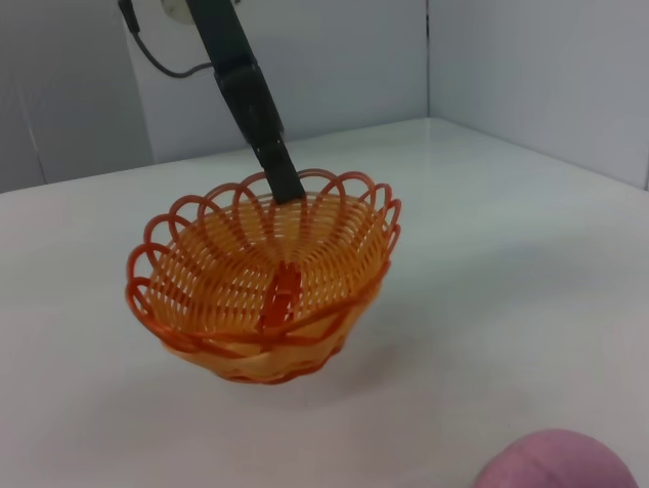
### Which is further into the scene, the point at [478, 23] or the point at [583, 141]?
the point at [478, 23]

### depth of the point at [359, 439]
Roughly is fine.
31 cm

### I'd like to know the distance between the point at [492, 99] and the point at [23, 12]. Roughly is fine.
67 cm

